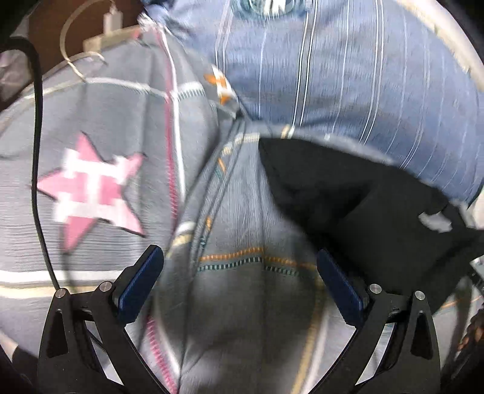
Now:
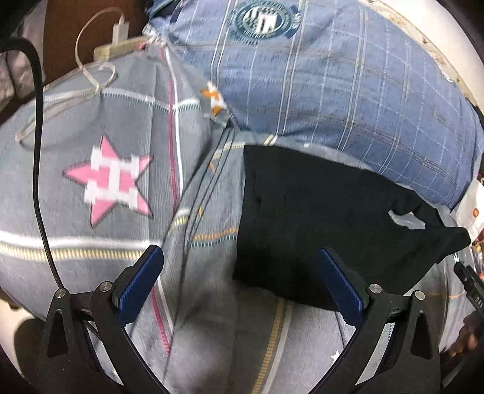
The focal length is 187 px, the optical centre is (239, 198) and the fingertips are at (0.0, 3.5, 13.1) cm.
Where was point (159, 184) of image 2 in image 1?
[154, 191]
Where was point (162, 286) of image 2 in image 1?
[163, 324]
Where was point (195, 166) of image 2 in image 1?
[200, 165]
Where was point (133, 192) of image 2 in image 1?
[119, 204]
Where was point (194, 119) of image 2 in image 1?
[198, 108]
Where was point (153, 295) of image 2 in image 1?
[153, 335]
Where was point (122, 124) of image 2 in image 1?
[108, 118]
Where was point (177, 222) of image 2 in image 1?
[178, 241]
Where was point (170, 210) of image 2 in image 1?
[168, 224]
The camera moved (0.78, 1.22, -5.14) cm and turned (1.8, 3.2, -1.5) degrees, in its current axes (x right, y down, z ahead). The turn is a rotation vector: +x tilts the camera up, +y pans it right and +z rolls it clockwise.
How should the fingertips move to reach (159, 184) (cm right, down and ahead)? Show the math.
In image 1: (154, 191)
Lens distortion: small
With the camera's turn undone = (154, 191) rotated by (-1.8, -3.2, 1.5) degrees = (141, 194)
Parallax in x = 141 - 159 = -18 px
Pixels from centre = 141 - 239 = -98 px
Depth = (focal length × move right - pixels from centre × move ahead) / parallax = (187 × 0.78 - (-98) × (-5.14)) / (-18) = (145.86 - 503.72) / (-18) = -357.86 / (-18) = 19.9 cm
Right of the camera ≈ -9.1 cm
Down from the camera ≈ -1.5 cm
From the fingertips = (right, down, depth) - fingertips = (-9.1, -1.5, 19.9) - (0.0, 3.5, 13.1) = (-9.1, -5.0, 6.8) cm
Between the fingers? no
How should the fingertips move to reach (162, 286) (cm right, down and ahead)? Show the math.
In image 1: (163, 324)
Lens distortion: too large to triangulate
Depth by eye ≈ 15.1 cm
Right of the camera ≈ -7.3 cm
Down from the camera ≈ 8.3 cm
From the fingertips = (right, down, depth) - fingertips = (-7.3, 8.3, 15.1) - (0.0, 3.5, 13.1) = (-7.3, 4.8, 2.0) cm
Between the fingers? no
